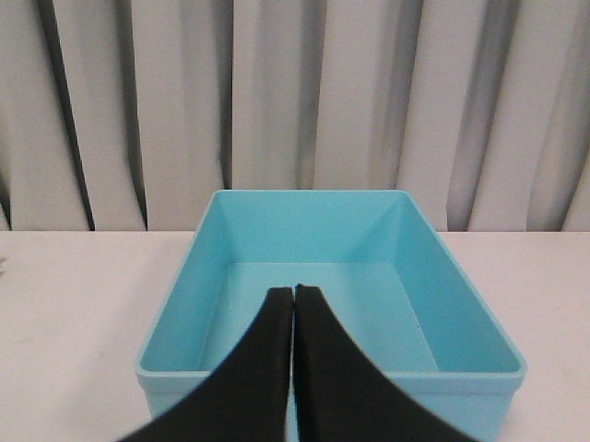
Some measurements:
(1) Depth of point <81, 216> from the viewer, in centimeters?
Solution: 68.3 centimeters
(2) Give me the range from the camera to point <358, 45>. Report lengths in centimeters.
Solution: 56.8 centimeters
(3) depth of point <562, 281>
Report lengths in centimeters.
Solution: 58.2 centimeters
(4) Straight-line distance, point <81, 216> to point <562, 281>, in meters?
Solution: 0.671 meters
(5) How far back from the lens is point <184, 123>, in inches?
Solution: 23.7 inches
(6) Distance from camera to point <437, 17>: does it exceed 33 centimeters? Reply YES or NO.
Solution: YES
